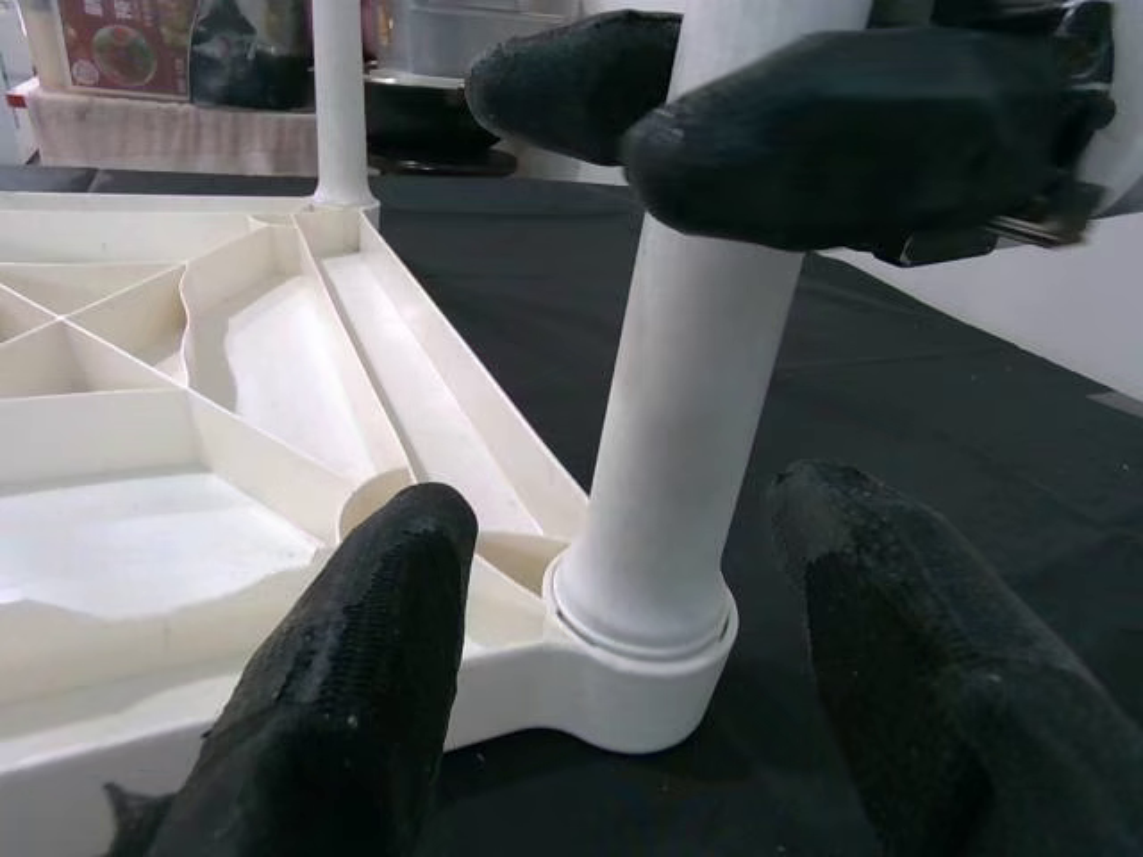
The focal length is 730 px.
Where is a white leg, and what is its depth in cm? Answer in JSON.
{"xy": [343, 168], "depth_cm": 57.0}
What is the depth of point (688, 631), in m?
0.199
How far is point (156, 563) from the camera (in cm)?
23.8
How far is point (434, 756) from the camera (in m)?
0.076
